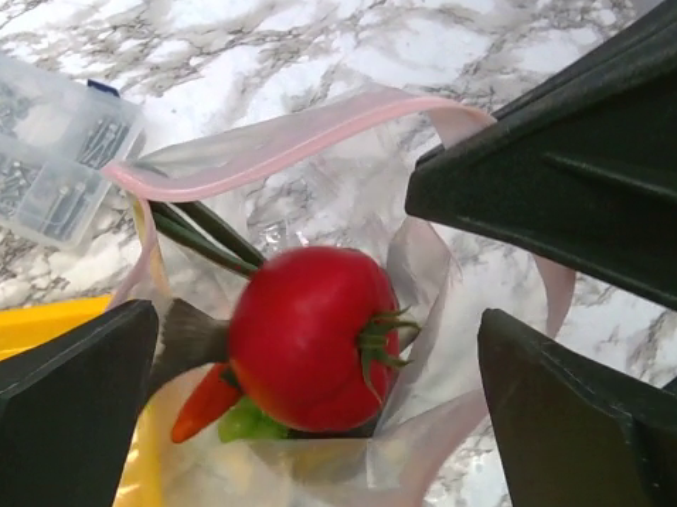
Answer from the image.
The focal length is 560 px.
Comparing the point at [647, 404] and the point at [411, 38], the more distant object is the point at [411, 38].
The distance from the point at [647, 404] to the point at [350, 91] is 50cm.
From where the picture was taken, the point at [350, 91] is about 55cm away.
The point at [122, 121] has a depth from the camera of 46cm.
